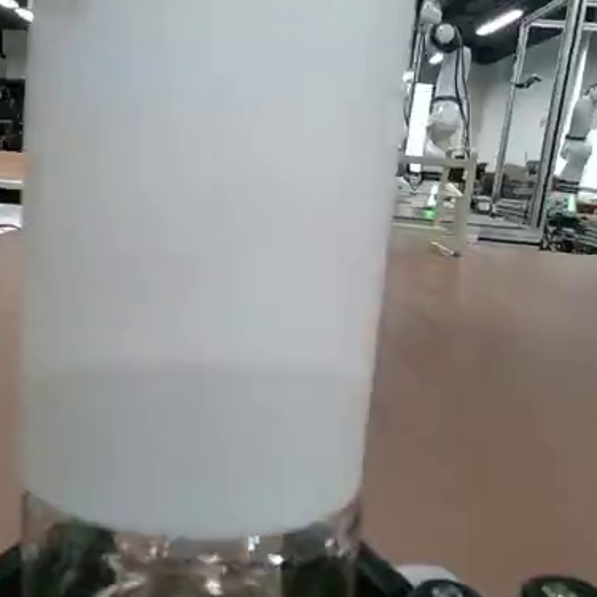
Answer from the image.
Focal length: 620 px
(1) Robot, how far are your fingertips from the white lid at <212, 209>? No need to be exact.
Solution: 10 cm
